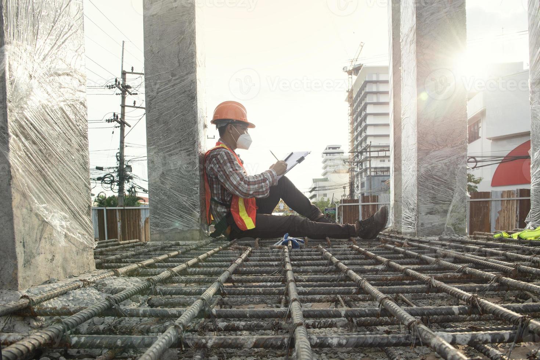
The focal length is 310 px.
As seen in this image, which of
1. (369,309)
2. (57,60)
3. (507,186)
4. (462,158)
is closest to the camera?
(369,309)

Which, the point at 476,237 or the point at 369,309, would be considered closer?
the point at 369,309

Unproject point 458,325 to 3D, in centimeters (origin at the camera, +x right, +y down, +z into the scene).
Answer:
(82, 64, 134)

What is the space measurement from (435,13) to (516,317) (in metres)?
4.37

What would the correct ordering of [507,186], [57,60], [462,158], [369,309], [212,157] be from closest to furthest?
[369,309] < [57,60] < [212,157] < [462,158] < [507,186]

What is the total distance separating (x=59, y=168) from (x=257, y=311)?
1.48 meters

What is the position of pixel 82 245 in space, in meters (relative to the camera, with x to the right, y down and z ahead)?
(-1.19, 0.42, 1.96)

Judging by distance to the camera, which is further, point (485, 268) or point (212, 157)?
point (212, 157)

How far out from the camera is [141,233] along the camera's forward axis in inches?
479

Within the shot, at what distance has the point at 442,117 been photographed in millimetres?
4121

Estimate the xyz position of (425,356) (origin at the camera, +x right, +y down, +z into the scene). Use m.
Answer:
(0.53, 0.60, 1.04)

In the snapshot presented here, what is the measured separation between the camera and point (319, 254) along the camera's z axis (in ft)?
8.60

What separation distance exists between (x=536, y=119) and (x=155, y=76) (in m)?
5.01

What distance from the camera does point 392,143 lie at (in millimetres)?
5996

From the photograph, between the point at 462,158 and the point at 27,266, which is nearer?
the point at 27,266

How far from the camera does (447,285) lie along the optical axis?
4.73 feet

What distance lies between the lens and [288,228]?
129 inches

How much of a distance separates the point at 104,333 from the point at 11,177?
95 cm

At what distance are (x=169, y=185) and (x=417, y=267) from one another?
294cm

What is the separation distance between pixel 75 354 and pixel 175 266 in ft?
3.57

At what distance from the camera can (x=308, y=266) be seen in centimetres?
202

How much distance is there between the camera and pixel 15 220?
148cm

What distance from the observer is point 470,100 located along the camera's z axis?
1235 inches
